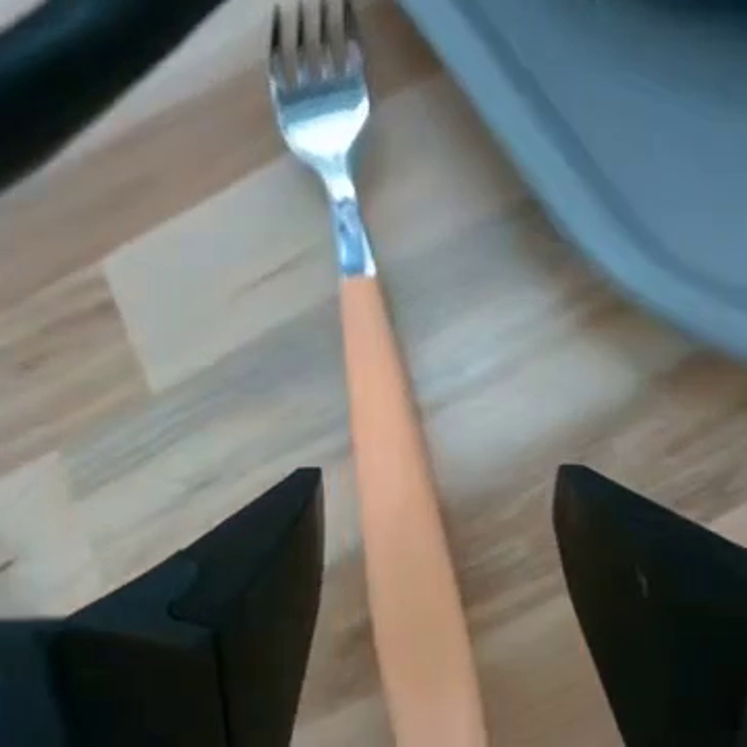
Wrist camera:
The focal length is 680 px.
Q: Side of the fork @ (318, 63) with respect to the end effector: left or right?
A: left
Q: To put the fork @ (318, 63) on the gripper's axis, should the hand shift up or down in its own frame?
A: up
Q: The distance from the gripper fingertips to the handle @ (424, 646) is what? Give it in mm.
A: 46 mm
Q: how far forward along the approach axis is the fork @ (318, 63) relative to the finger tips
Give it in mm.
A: 106 mm
